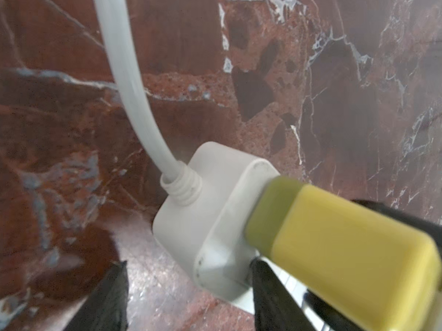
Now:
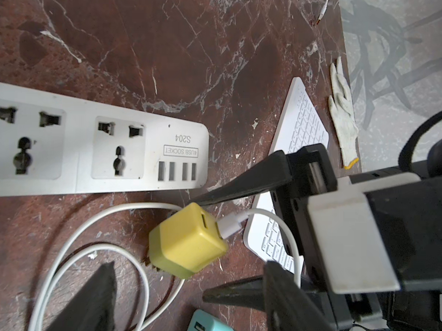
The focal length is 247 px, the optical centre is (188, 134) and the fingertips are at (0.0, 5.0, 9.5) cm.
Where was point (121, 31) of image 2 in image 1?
[336, 146]
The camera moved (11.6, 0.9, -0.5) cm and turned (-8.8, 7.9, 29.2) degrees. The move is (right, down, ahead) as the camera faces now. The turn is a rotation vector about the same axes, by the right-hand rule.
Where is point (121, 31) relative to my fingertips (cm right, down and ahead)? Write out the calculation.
In image 1: (336, 146)
Lens distortion: small
Without the rotation = (336, 146) rotated by (8.8, -7.9, -29.2) degrees = (276, 47)
Parallax in x = 276 − 121 = 155 px
Pixels from centre = 276 − 188 = 88 px
Depth = (focal length × move right − pixels from centre × move ahead) ÷ parallax = (247 × 11.6 − 88 × (-0.5)) ÷ 155 = (2865.2 − (-44)) ÷ 155 = 2909.2 ÷ 155 = 18.8 cm
Right of the camera ≈ -5.2 cm
Down from the camera ≈ -7.4 cm
Offset = (right, down, depth) − fingertips = (-5.2, -7.4, 18.8) − (0.0, 5.0, 9.5) = (-5.2, -12.4, 9.3) cm
Between the fingers? no
